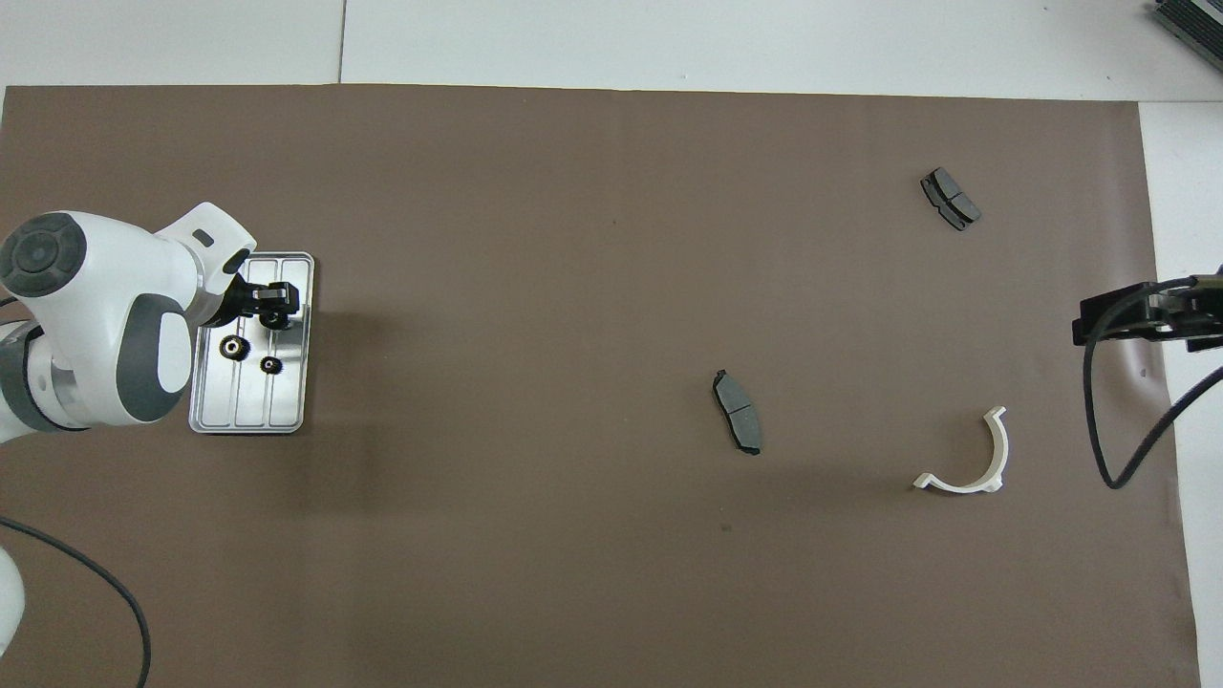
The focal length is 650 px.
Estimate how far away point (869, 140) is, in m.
0.925
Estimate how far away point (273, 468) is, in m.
0.847
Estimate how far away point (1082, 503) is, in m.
0.856
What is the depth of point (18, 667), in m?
0.807
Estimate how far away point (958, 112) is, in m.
0.929
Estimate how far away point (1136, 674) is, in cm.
82.6
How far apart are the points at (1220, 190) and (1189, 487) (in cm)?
42.3
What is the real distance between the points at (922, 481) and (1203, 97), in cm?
69.2
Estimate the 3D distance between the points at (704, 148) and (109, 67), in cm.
86.1
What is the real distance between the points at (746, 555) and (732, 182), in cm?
50.5
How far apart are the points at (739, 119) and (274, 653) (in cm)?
93.1
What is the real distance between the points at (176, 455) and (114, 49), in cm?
59.7
